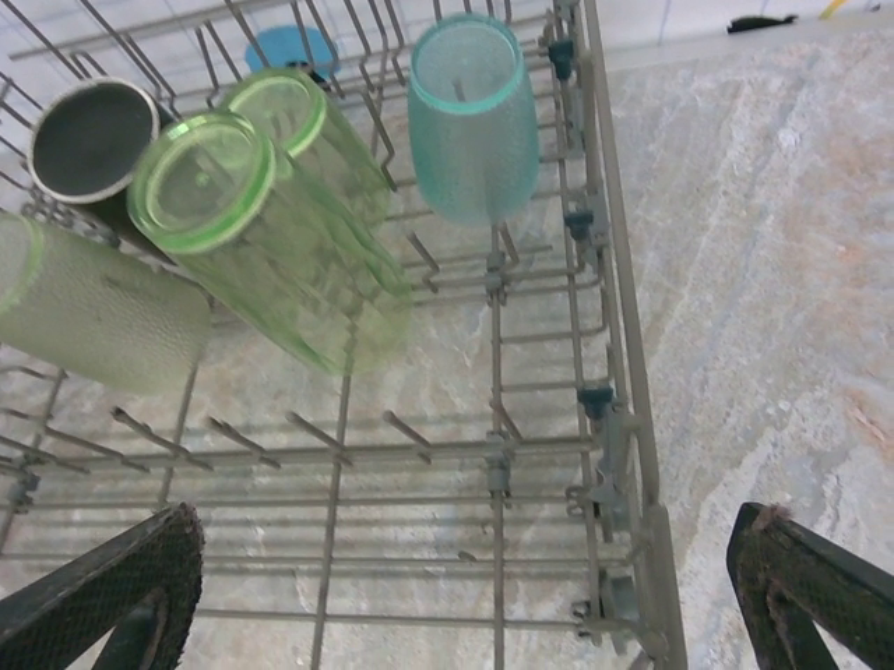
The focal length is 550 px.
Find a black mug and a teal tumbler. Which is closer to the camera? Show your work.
Black mug: at (91, 136), depth ≈ 30.8 cm
Teal tumbler: at (472, 115), depth ≈ 24.8 cm
Depths: 24.8 < 30.8
Closer: teal tumbler
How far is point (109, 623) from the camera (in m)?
0.072
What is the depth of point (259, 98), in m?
0.297
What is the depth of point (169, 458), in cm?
33.6
